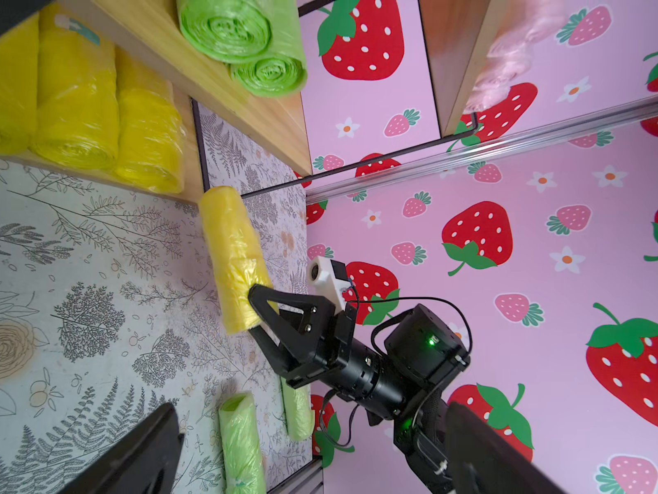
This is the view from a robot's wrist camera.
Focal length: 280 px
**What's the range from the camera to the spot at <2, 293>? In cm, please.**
18.4 centimetres from the camera.

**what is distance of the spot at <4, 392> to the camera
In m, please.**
0.175 metres or so.

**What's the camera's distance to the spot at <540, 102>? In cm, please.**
70.2 centimetres.

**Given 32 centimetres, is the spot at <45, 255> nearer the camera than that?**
yes

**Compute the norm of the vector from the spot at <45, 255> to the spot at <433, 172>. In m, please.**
Roughly 0.862 metres in a straight line.

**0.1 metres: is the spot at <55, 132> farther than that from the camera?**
yes

